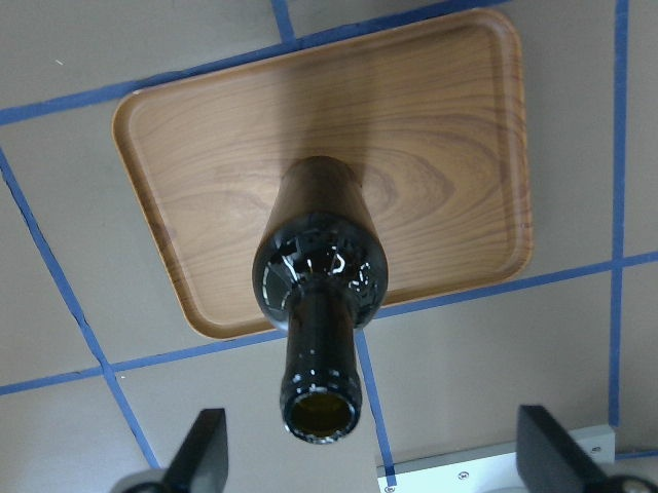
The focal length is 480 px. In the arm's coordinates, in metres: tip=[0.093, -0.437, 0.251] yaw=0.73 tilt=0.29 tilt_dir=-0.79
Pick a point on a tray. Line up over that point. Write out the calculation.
Tray: pixel (416, 103)
Where the gripper would land: (367, 411)
Gap right in the image ≈ 0.057 m
Gap up in the image ≈ 0.078 m
Image right, in the arm's axes = (cos(yaw), sin(yaw)) = (cos(0.73), sin(0.73)) = (0.745, 0.667)
Image up, in the arm's axes = (-sin(yaw), cos(yaw)) = (-0.667, 0.745)
Move = gap right × image right + gap up × image up = 0.057 × (0.745, 0.667) + 0.078 × (-0.667, 0.745) = (-0.010, 0.096) m
Target = tip + move = (0.093, -0.437) + (-0.010, 0.096) = (0.083, -0.341) m
Length of the move = √((-0.010)² + 0.096²) = 0.097 m
Already lined up (within 0.02 m)? 0.097 ≥ 0.02, so no
